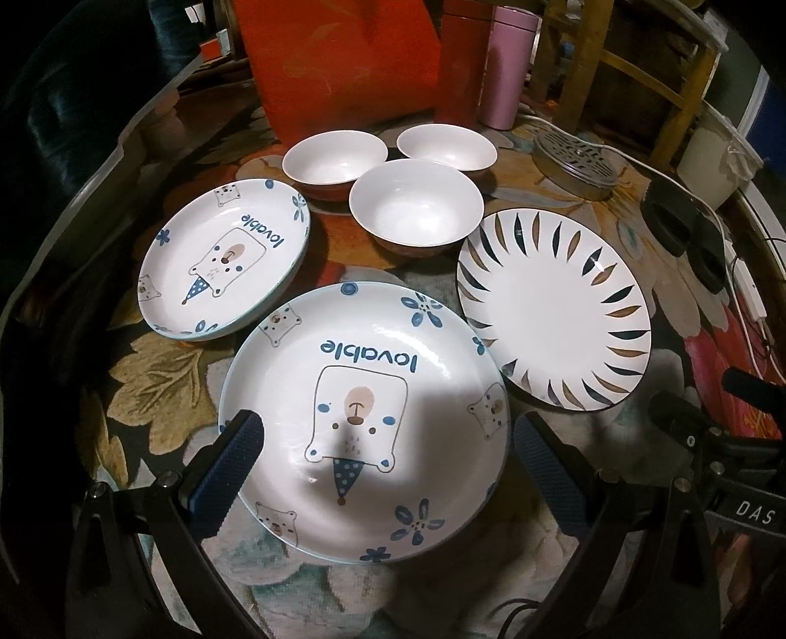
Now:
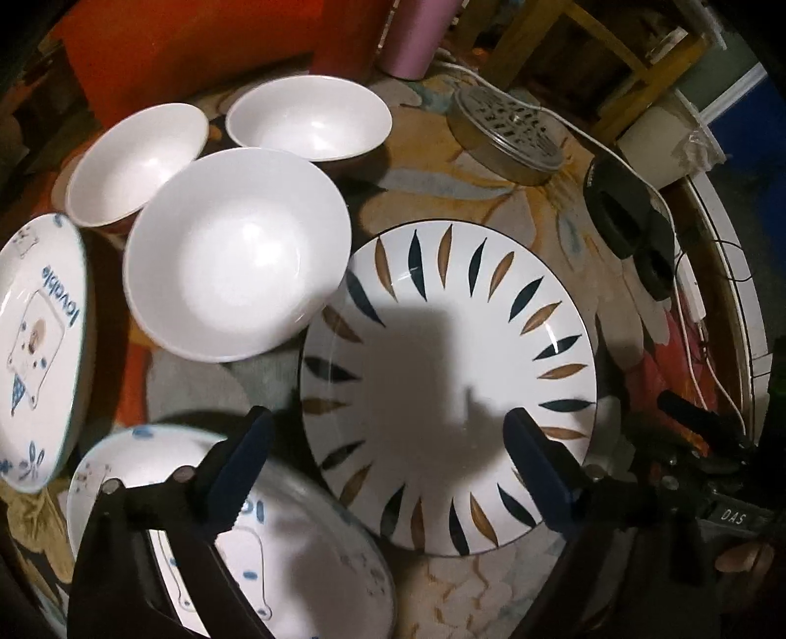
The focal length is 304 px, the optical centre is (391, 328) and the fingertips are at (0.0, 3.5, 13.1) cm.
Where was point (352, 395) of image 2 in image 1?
[484, 298]
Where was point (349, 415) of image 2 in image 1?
[482, 309]
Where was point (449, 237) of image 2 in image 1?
[538, 218]
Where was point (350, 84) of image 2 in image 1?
[466, 129]
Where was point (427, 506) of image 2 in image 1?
[531, 377]
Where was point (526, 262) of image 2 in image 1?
[590, 238]
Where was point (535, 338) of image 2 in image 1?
[602, 288]
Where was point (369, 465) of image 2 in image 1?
[494, 339]
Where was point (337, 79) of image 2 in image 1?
[456, 126]
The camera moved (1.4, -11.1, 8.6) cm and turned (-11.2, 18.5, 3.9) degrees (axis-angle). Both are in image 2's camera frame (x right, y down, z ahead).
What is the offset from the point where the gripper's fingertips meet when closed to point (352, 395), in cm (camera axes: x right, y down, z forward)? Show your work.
Same point in image 1: (484, 298)
Lens distortion: small
With the camera's turn undone = (484, 298) rotated by (11.2, -18.5, -3.9) degrees = (380, 235)
Parallax in y = 235 - 395 = -160 px
Pixels from centre = 235 - 328 = -93 px
Depth = (focal length * move down - pixels from centre * move ahead) / parallax = (304 * (-11.1) - (-93) * 8.6) / (-160) = (-3374.4 - (-799.8)) / (-160) = -2574.6 / (-160) = 16.1 cm
Right of the camera = (x - centre x) * depth / focal length = (352 - 391) * 16.1 / 304 = -2.1 cm
Down from the camera = (y - centre y) * depth / focal length = (395 - 328) * 16.1 / 304 = 3.5 cm
Offset = (right, down, depth) - fingertips = (-2.1, 3.5, 16.1) - (0.0, 3.5, 13.1) = (-2.1, 0.0, 3.0) cm
Between the fingers? no
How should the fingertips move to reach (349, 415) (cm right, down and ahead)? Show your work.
Same point in image 1: (482, 309)
Lens distortion: small
With the camera's turn undone = (482, 309) rotated by (11.2, -18.5, -3.9) degrees = (379, 247)
Parallax in y = 247 - 415 = -168 px
Pixels from centre = 247 - 328 = -81 px
Depth = (focal length * move down - pixels from centre * move ahead) / parallax = (304 * (-11.1) - (-81) * 8.6) / (-168) = (-3374.4 - (-696.6)) / (-168) = -2677.8 / (-168) = 15.9 cm
Right of the camera ≈ -2.3 cm
Down from the camera ≈ 4.7 cm
Offset = (right, down, depth) - fingertips = (-2.3, 4.7, 15.9) - (0.0, 3.5, 13.1) = (-2.3, 1.2, 2.8) cm
Between the fingers? no
